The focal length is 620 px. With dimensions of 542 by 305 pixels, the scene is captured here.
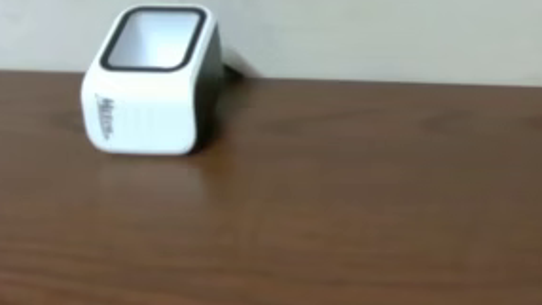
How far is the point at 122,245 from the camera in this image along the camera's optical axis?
1.378 ft

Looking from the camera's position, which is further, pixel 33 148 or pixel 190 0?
pixel 190 0

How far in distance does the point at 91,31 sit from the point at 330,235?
0.379 metres

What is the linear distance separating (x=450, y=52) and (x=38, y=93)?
15.79 inches

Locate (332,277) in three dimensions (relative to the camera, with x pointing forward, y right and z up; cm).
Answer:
(36.6, 3.8, -7.5)

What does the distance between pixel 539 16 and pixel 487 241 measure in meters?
0.272

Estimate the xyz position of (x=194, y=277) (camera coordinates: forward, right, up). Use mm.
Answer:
(382, -44, -75)

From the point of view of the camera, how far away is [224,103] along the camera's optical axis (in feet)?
1.972

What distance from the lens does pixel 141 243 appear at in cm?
42.0

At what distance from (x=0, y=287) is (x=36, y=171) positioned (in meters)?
0.138

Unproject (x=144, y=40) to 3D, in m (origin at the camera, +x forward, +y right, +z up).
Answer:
(0.536, -0.099, 0.091)

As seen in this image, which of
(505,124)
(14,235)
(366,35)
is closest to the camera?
(14,235)

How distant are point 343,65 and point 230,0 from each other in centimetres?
12.4

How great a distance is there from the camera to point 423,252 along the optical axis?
0.376m

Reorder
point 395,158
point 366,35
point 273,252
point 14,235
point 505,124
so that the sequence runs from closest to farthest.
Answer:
point 273,252, point 14,235, point 395,158, point 505,124, point 366,35

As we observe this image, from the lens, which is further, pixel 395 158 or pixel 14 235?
pixel 395 158

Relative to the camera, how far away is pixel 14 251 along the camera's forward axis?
16.81 inches

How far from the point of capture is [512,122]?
516mm

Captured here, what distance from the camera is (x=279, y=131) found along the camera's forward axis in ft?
1.772

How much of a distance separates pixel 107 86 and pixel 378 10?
0.251m

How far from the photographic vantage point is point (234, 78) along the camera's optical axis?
650mm

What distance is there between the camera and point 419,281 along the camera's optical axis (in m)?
0.354

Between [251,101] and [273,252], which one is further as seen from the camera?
[251,101]
